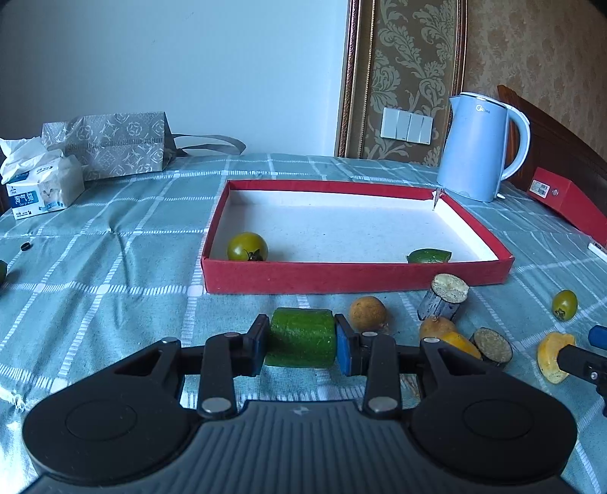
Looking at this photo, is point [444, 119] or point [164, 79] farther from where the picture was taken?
point [444, 119]
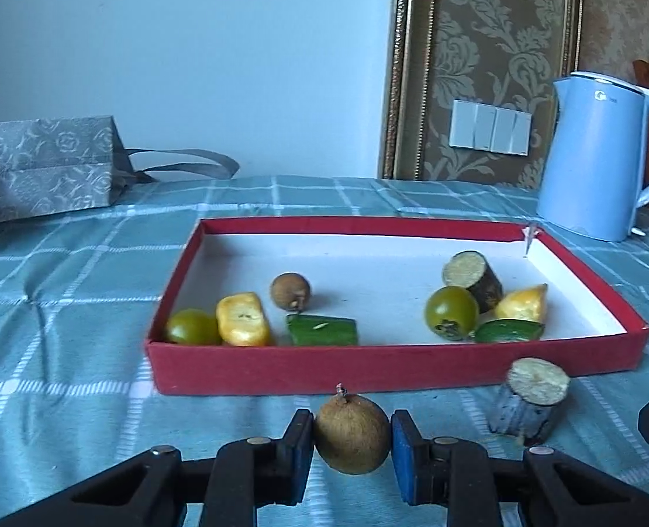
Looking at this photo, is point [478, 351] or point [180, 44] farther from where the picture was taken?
point [180, 44]
